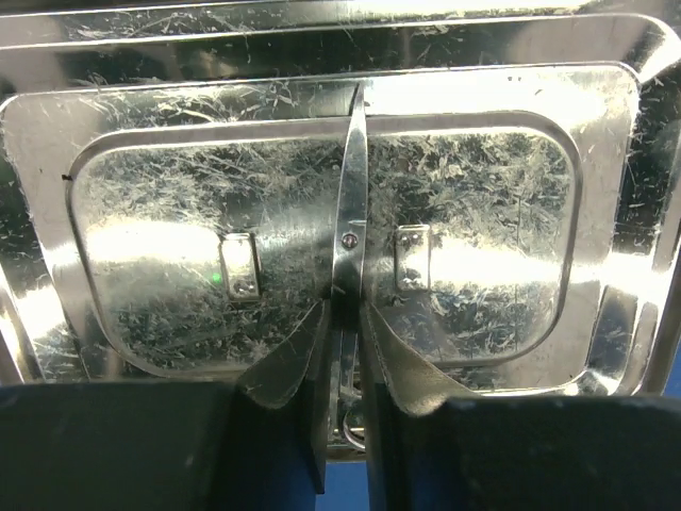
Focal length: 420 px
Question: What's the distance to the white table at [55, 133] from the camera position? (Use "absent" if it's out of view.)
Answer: absent

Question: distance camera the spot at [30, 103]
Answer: about 124 mm

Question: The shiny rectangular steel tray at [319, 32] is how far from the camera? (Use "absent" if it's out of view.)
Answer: about 117 mm

